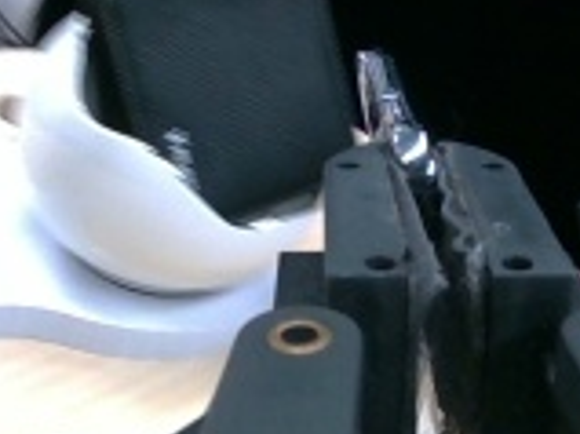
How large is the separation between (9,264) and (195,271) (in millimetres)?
75

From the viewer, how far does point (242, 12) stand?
1.064 feet

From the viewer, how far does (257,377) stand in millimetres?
66

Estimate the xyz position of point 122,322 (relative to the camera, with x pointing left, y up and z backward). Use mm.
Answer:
(65, -41, -322)

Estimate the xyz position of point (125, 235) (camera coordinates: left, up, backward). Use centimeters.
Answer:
(5.9, -0.6, -29.7)

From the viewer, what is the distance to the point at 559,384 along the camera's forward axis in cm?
7.1

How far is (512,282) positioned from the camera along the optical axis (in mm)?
76

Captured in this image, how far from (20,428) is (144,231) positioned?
0.08 meters

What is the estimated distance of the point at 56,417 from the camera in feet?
0.95

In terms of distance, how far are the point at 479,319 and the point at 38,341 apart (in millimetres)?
268

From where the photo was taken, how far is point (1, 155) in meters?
0.40

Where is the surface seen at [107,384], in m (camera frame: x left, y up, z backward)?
(0.068, -0.062, -0.309)

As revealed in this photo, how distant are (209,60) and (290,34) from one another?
0.04m

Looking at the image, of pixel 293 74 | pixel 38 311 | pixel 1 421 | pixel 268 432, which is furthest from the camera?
pixel 293 74

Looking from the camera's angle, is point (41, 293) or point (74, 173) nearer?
point (74, 173)

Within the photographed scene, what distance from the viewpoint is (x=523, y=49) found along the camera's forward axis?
1.38m

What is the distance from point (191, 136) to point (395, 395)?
0.803 ft

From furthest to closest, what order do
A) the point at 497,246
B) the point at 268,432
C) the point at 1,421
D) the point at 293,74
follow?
the point at 293,74 → the point at 1,421 → the point at 497,246 → the point at 268,432

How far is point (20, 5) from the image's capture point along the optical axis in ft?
6.42

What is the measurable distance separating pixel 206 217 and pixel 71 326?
0.07 metres

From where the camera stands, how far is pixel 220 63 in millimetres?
320

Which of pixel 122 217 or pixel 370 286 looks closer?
pixel 370 286
